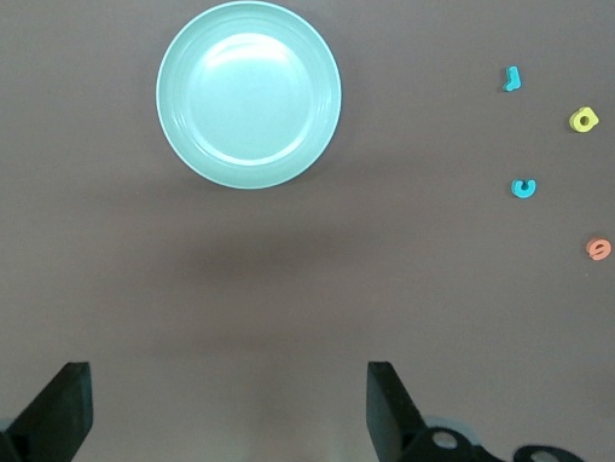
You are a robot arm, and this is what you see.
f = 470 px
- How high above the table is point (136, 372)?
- approximately 0.0 centimetres
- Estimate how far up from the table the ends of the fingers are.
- approximately 38.8 centimetres
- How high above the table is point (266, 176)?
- approximately 1.7 centimetres
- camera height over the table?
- approximately 53.3 centimetres
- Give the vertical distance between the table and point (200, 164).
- approximately 1.8 centimetres
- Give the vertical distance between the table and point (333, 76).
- approximately 2.3 centimetres
